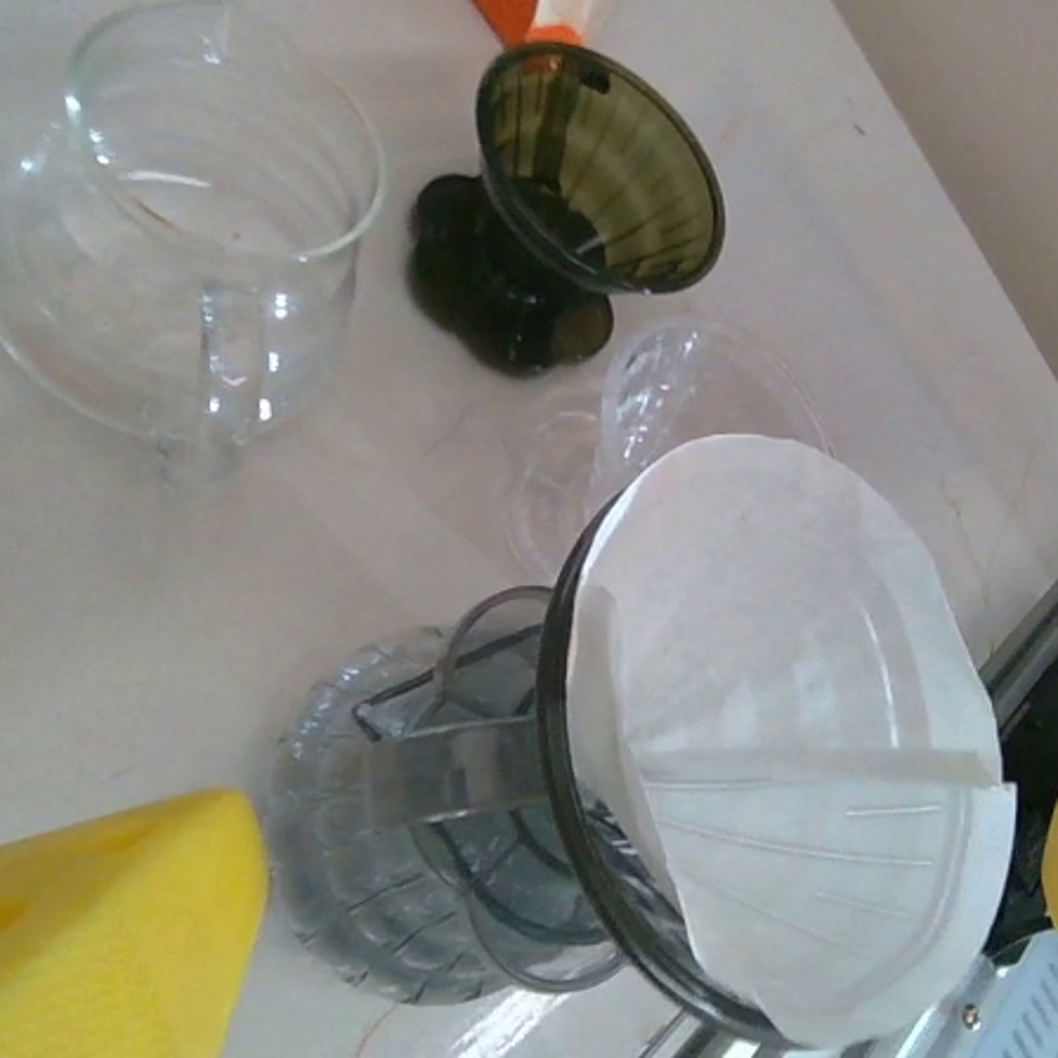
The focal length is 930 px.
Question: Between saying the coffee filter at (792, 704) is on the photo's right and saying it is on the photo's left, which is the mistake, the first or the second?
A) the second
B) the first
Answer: A) the second

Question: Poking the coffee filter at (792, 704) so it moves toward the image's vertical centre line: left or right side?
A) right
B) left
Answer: A) right

